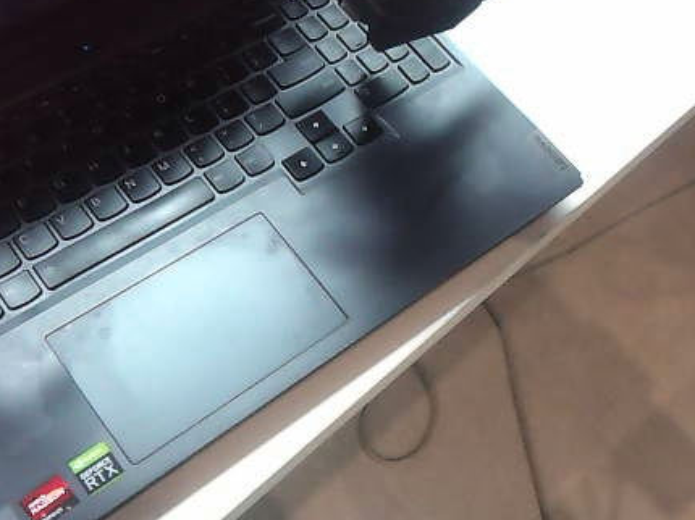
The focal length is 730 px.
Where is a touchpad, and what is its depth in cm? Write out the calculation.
Location: (197, 331)
Edge pixels: (91, 401), (297, 262)
Size in the image = sqrt((297 - 91)^2 + (401 - 262)^2) = 249 px
Physical size ≈ 11.7 cm
Distance from the camera = focal length * physical size / size in the image = 730 * 11.7 / 249 = 34.3 cm
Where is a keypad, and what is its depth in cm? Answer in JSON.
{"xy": [86, 162], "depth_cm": 37.9}
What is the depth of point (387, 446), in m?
1.120
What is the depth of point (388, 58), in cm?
42.9
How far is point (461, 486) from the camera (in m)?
1.106
